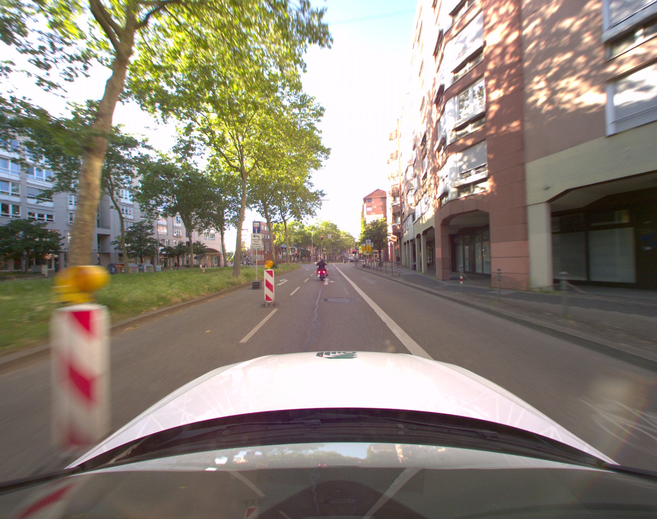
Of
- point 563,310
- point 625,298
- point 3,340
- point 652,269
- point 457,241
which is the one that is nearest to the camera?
point 3,340

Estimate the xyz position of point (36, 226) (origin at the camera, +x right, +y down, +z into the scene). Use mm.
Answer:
(-38967, -4065, 32305)

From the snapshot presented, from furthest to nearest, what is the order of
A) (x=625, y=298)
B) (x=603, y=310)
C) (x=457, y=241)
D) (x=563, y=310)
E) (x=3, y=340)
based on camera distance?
(x=457, y=241) > (x=625, y=298) > (x=603, y=310) > (x=563, y=310) > (x=3, y=340)

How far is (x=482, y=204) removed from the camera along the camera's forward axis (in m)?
10.5

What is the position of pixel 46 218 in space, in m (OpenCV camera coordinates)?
(-43.97, -6.02, 37.68)

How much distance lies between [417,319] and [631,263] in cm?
867

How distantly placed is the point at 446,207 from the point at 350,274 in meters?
13.4

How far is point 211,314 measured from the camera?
710 cm

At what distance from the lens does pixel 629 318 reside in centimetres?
516

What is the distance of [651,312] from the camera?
5.58m

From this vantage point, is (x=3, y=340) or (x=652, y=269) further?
(x=652, y=269)

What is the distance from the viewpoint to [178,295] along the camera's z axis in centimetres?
839

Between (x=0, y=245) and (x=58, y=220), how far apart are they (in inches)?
449

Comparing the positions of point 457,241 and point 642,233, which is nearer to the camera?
point 642,233

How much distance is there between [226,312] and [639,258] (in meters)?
13.7

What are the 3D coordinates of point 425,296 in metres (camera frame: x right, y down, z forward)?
(3.69, 1.54, 9.86)

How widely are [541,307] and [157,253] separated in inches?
2048

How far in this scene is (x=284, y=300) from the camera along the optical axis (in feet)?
30.5

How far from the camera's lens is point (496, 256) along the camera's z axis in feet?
32.8

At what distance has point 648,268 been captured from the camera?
8.18 meters

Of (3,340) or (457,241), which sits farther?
(457,241)

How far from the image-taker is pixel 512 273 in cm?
943

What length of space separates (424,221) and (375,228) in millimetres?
16749
